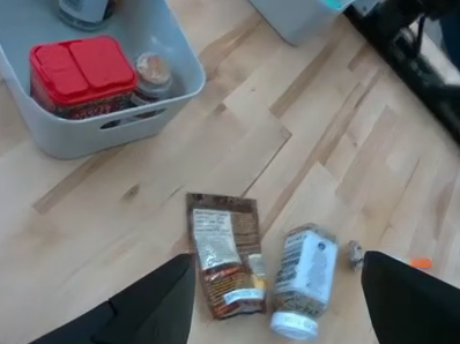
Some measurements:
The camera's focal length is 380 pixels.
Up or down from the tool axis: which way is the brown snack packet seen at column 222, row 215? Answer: To aim directly at the brown snack packet seen at column 222, row 215, the end effector must shift, in its own frame, down.
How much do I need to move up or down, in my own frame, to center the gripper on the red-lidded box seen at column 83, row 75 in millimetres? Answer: Just 50mm up.
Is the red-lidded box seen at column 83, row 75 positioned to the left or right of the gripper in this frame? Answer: Left, as far as I can tell.
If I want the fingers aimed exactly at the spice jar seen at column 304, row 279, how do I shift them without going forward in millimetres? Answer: 43mm right and 134mm down in the end effector's frame.
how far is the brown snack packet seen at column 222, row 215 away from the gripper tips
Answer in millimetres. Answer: Estimated at 269mm.
